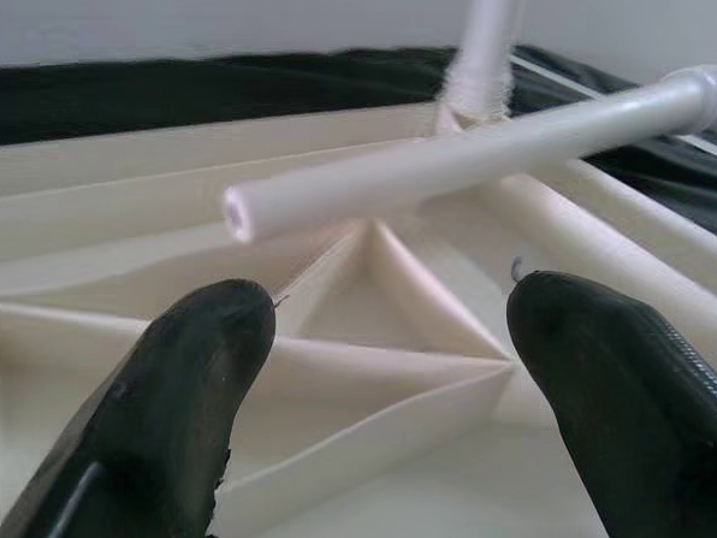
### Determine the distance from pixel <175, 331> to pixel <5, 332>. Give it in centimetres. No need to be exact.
About 13 centimetres.

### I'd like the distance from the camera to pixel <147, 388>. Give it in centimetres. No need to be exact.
About 6 centimetres.

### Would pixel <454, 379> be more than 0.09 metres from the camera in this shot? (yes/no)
Yes.

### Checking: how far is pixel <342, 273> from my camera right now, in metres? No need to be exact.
About 0.22 metres.

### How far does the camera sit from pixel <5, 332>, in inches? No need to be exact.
About 6 inches.

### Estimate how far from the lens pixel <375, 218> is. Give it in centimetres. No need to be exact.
About 25 centimetres.

